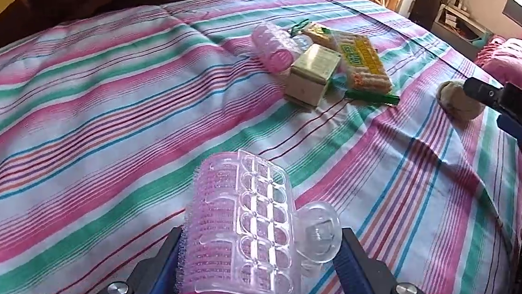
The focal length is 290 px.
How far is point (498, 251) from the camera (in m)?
0.153
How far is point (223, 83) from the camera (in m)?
0.238
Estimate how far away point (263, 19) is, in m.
0.374
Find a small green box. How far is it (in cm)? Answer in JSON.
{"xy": [313, 72], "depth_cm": 21.3}
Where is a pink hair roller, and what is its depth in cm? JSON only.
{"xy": [239, 231], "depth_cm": 9.1}
